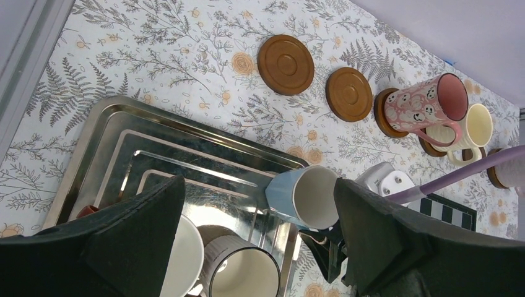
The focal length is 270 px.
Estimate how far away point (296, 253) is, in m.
0.447
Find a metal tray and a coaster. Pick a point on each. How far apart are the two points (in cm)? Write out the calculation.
Metal tray: at (143, 145), depth ≈ 36.9 cm
Coaster: at (285, 62), depth ≈ 47.3 cm
Offset across the image ≈ 25.5 cm
Depth offset = 47.3 - 36.9 = 10.4 cm
Total distance = √(offset across the image² + depth offset²) = √(25.5² + 10.4²) = 27.5 cm
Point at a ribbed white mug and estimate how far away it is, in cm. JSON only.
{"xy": [476, 122], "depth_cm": 57.2}
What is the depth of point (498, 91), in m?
0.754
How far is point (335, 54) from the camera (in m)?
0.531
